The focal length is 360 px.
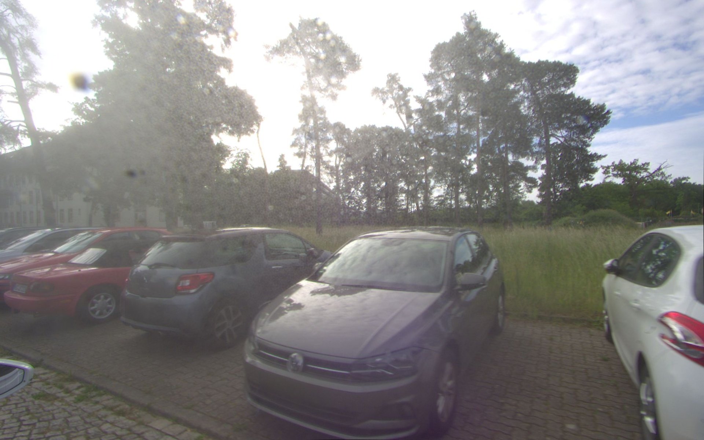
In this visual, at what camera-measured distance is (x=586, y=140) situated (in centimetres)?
4049

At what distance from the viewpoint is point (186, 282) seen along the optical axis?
430 cm

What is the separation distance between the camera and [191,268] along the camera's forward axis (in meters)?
4.31

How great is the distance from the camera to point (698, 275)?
222 centimetres

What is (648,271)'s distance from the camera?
2.98m

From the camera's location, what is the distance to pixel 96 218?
57.8 meters

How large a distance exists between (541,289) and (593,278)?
1.80 metres

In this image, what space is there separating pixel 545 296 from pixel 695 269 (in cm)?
398

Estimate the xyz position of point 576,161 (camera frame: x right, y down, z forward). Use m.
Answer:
(24.42, -6.84, 39.14)

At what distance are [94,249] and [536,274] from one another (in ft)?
28.2

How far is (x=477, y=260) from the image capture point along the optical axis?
13.7ft

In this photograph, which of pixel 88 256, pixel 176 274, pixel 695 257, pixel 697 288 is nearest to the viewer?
pixel 697 288

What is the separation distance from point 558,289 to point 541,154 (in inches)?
1450

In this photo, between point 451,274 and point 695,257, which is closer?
point 695,257

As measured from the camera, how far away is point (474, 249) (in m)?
4.04

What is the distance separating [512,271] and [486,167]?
4665 centimetres

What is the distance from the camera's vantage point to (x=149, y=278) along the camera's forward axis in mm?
4370

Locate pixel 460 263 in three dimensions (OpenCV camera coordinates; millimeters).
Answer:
(1052, 348, 3514)

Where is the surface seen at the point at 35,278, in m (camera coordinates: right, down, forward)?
(-4.65, 0.73, 5.28)

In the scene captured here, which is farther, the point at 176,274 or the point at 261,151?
the point at 261,151

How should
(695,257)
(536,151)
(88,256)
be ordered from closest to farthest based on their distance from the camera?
1. (695,257)
2. (88,256)
3. (536,151)

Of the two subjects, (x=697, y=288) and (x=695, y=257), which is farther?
(x=695, y=257)

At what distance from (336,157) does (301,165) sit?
9.36 m
